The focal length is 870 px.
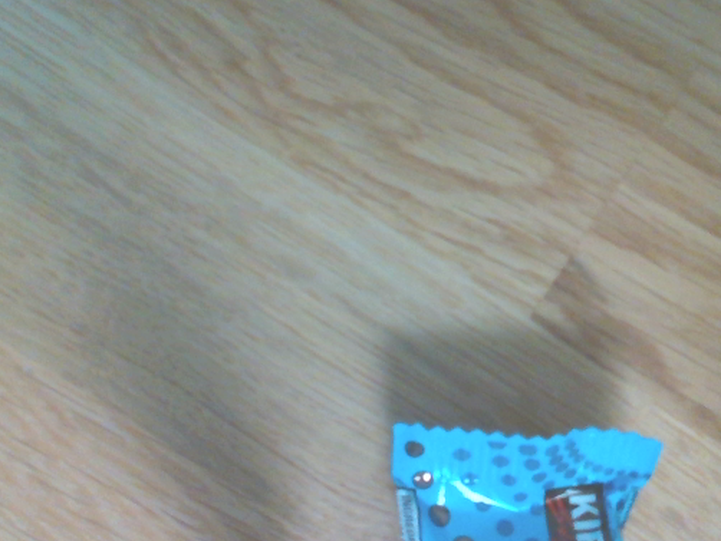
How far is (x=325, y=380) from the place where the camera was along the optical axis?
151mm

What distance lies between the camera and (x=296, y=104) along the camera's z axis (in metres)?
0.151

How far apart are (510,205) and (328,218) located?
32 millimetres

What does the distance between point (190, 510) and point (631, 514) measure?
0.077 meters

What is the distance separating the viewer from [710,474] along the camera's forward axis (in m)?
0.154

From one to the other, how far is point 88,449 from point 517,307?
0.078 metres

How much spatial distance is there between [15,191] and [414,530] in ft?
0.286

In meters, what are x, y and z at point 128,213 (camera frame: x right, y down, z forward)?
(-0.040, -0.010, 0.150)

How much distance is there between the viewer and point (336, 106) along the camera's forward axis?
151mm

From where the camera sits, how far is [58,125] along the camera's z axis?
0.149 metres

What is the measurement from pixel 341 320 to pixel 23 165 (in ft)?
0.196

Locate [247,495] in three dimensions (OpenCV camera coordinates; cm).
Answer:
(-1.9, 3.9, 15.1)

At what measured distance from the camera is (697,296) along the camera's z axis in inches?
6.06

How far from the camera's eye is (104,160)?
15.0cm

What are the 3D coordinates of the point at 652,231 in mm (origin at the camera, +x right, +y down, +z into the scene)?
(52, -7, 154)

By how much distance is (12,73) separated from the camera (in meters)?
0.149

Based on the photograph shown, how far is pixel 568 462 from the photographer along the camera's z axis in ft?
0.458

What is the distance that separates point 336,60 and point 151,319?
0.180ft
